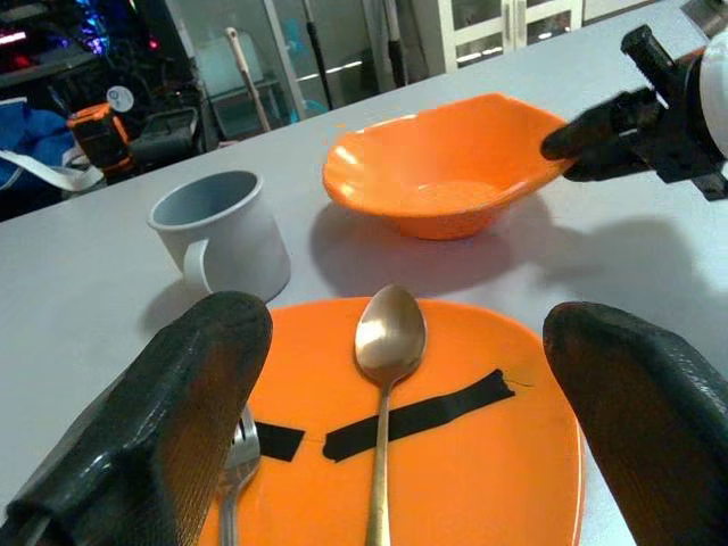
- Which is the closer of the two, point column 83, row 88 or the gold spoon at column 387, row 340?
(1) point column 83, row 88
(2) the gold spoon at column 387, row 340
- (2) the gold spoon at column 387, row 340
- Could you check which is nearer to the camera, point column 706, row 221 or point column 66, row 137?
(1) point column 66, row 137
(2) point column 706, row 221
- (2) point column 706, row 221
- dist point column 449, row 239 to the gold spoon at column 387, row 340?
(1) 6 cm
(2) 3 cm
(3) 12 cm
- (3) 12 cm
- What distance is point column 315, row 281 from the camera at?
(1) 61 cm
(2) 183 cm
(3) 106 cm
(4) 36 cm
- (4) 36 cm
